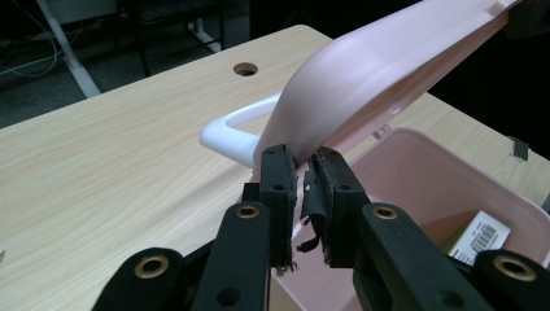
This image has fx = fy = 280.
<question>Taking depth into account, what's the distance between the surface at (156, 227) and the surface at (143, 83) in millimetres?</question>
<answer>299 millimetres</answer>
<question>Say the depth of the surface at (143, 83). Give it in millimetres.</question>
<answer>516 millimetres</answer>
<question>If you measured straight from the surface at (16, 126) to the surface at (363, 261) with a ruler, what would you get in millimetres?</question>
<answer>551 millimetres</answer>
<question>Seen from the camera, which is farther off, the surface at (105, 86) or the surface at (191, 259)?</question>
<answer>The surface at (105, 86)</answer>
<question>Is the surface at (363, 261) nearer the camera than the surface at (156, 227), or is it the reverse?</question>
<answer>The surface at (363, 261)</answer>
